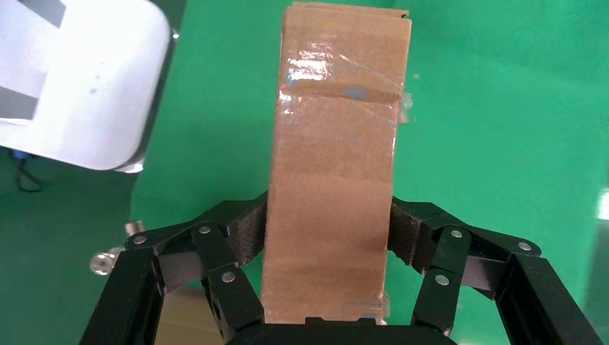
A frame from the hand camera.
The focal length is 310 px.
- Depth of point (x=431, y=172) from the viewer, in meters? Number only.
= 0.410
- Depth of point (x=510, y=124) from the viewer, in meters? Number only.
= 0.411
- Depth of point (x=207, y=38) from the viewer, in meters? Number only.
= 0.426
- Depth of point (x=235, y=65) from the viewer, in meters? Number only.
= 0.422
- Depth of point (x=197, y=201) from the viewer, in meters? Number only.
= 0.412
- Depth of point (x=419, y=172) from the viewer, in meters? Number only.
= 0.410
